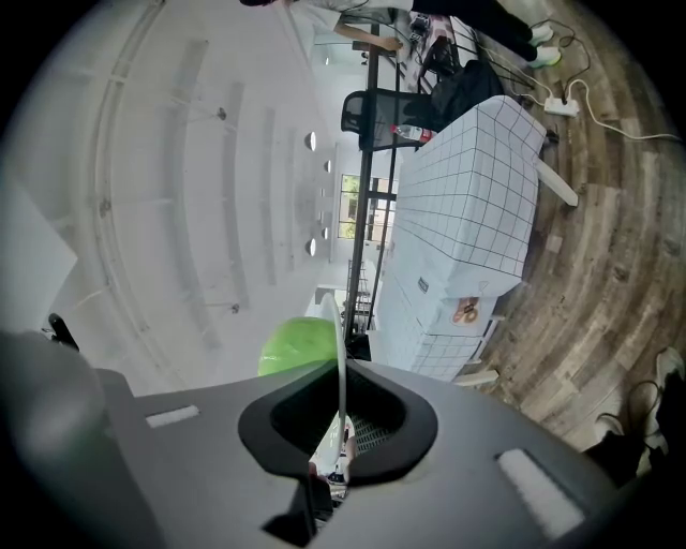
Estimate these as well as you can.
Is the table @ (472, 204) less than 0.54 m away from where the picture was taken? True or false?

true

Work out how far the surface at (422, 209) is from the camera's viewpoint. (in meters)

0.643 m

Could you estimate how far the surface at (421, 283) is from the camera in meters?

0.611 m

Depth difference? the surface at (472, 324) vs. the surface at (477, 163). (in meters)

0.205 m

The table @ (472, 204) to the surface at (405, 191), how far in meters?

0.633 m

